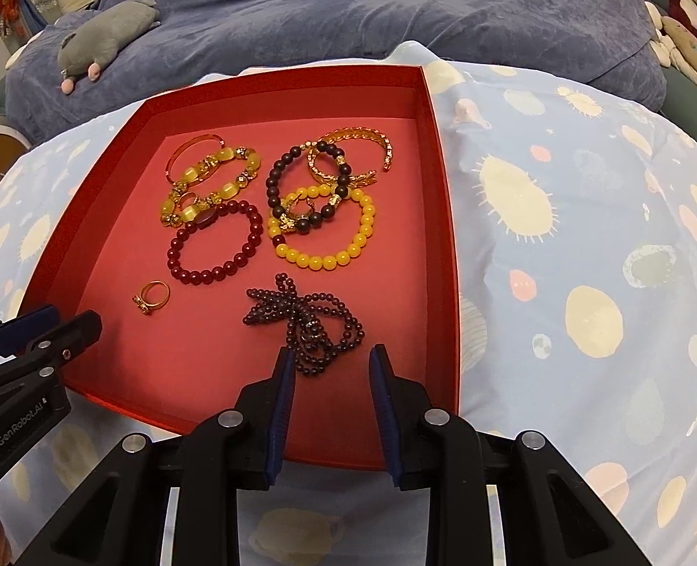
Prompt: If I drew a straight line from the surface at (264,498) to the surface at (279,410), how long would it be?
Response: 7.4 centimetres

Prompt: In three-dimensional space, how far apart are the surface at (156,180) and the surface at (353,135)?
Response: 16.7 centimetres

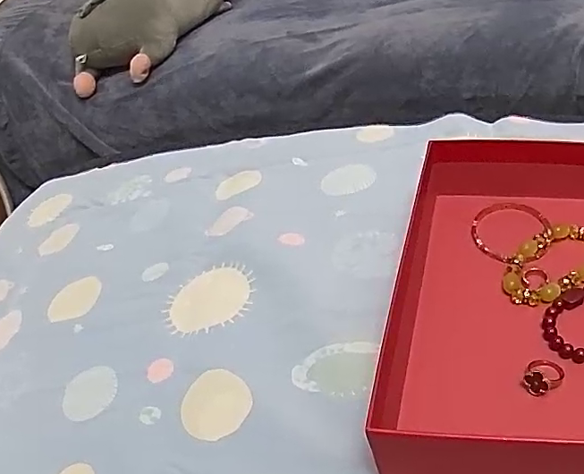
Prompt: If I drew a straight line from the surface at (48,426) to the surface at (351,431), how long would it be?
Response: 21.3 centimetres

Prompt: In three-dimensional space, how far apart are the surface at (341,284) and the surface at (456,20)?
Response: 72.2 centimetres

